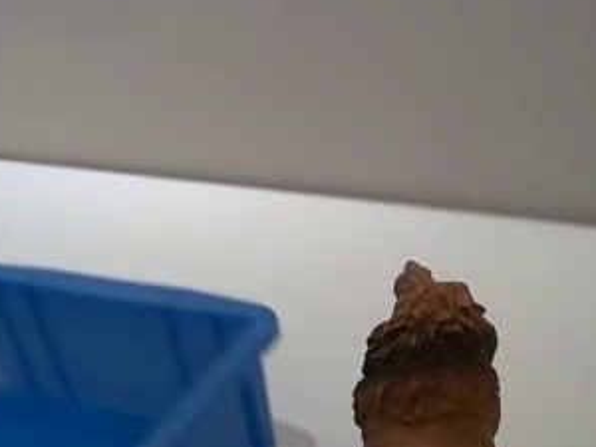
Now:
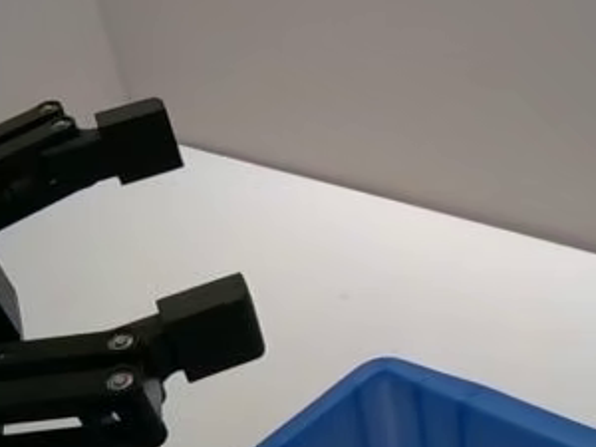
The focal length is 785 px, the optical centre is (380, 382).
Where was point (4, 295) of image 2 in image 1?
out of view
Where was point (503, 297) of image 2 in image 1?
[122, 228]
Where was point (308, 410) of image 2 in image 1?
out of view
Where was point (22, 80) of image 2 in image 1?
out of view
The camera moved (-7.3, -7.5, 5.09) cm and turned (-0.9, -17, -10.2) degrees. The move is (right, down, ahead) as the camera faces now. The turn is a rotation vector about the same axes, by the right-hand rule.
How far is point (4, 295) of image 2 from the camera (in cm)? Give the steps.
Same point in image 1: out of view, so can't triangulate
Depth ≈ 17.6 cm
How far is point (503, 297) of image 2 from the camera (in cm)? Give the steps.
Same point in image 1: (122, 228)
Lens distortion: small
With the camera's turn undone = (122, 228) rotated by (0.9, 17, 10.2) degrees = (393, 201)
Disparity in x = 393 − 503 = -110 px
Pixels from centre = 393 − 380 = 13 px
Depth = (focal length × move right − pixels from centre × move ahead) ÷ disparity = (785 × (-7.3) − 13 × 5.09) ÷ (-110) = (-5730.5 − 66.17) ÷ (-110) = -5796.67 ÷ (-110) = 52.7 cm
